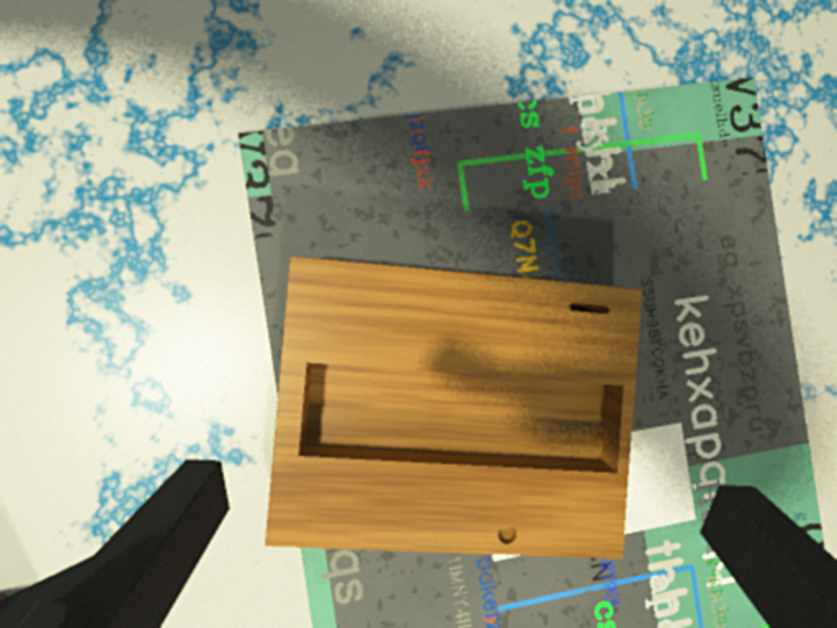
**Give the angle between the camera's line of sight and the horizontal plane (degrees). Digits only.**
85

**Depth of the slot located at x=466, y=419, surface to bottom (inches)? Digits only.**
0.7

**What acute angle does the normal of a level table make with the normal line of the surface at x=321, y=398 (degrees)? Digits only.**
0

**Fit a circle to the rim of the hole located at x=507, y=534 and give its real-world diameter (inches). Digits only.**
0.4

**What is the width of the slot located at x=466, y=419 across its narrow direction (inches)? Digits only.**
1.9

